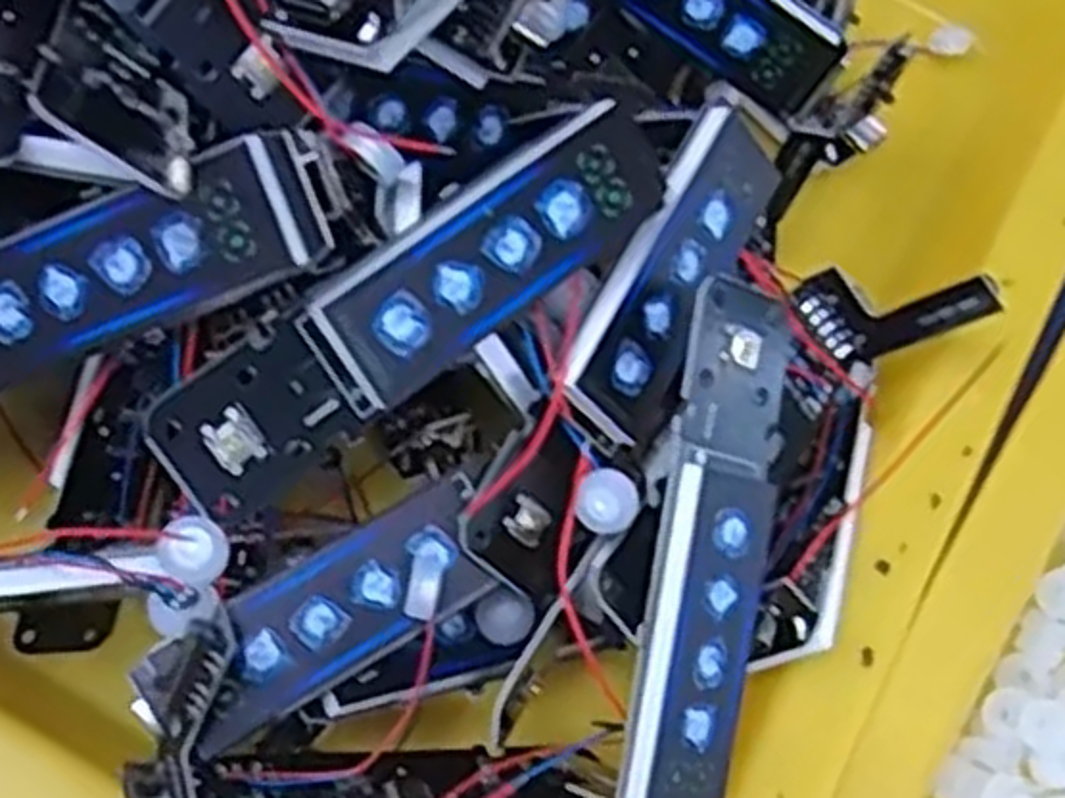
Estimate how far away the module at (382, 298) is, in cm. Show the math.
Edges: (174, 482), (651, 148)
Physical size ≈ 7.8 cm
Apparent size = √((651 − 174)² + (482 − 148)²) = 582 px
Focal length ≈ 1300 px
Distance = focal length × physical size / apparent size = 1300 × 7.8 / 582 = 17.4 cm
